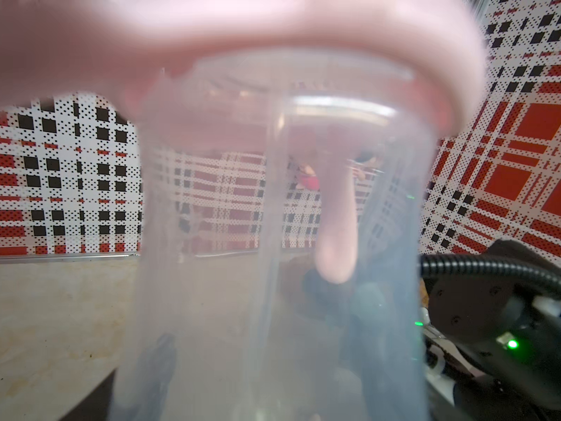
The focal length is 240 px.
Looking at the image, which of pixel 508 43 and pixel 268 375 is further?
pixel 508 43

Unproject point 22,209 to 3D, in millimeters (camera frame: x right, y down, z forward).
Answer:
(-496, -2, 416)

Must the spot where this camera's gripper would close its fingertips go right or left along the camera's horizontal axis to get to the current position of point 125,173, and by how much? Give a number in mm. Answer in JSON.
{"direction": "left", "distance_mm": 324}

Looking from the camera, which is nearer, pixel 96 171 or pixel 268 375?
pixel 268 375

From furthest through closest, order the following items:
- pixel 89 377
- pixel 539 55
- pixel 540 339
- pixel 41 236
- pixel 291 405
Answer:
pixel 539 55 → pixel 41 236 → pixel 89 377 → pixel 540 339 → pixel 291 405

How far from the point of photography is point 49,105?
0.38 m

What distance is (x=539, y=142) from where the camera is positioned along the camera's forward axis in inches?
23.93

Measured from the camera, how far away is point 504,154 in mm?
659

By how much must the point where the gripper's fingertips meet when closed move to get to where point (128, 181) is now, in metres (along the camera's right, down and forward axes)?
(-0.324, -0.109, 0.393)

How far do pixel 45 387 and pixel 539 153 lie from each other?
3.313ft

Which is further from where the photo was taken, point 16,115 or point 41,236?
point 41,236

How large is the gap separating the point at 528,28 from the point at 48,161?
1114 millimetres

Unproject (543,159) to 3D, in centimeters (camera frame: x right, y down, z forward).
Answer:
(61.6, -11.3, 60.2)

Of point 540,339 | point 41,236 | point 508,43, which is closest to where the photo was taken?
point 540,339

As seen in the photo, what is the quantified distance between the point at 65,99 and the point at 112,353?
39.9 cm

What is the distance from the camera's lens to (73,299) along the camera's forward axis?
0.37 metres

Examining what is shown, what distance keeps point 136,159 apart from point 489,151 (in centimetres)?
89.6

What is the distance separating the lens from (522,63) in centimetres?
63.3

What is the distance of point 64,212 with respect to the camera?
45.3 centimetres

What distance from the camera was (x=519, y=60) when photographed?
0.64 m

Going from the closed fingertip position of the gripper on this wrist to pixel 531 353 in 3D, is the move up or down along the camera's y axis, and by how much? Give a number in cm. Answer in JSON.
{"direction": "down", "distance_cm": 1.8}

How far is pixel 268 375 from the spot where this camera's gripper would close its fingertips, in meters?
0.11

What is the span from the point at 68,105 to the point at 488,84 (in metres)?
1.00

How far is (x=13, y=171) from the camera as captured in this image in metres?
0.39

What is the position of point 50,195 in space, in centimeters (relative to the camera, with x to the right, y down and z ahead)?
(-45.2, -2.8, 43.0)

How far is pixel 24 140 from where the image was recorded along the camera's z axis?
378 mm

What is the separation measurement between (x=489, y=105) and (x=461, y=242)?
0.36 m
